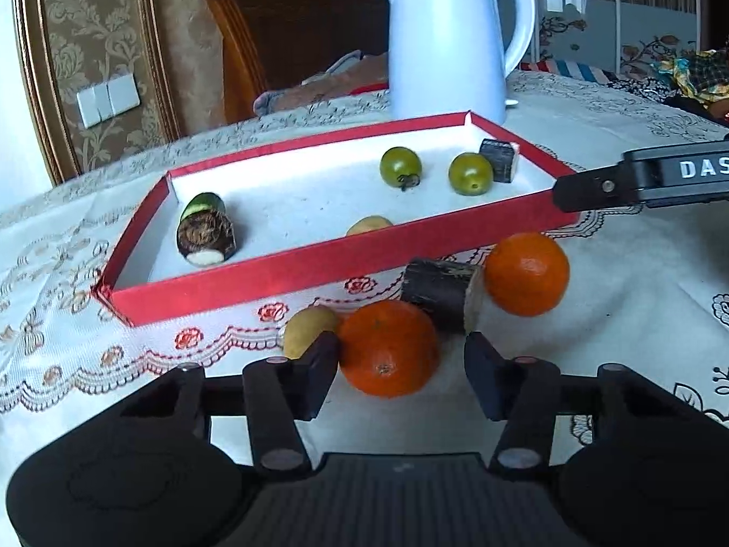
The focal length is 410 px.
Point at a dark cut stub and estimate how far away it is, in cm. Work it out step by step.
Pixel: (445, 293)
Edges: (401, 289), (479, 301)
Size in pixels = √((479 − 401)² + (301 − 289)²) = 79 px
True size ≈ 3.7 cm
Distance = focal length × true size / size in pixels = 410 × 3.7 / 79 = 19.2 cm
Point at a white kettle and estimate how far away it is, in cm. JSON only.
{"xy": [448, 31], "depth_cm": 41.6}
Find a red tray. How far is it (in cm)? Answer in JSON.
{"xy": [319, 277], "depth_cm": 23.0}
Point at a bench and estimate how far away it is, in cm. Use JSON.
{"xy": [648, 274], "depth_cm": 21.3}
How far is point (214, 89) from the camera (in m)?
1.14
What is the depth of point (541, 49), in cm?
315.5
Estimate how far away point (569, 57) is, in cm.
308.5
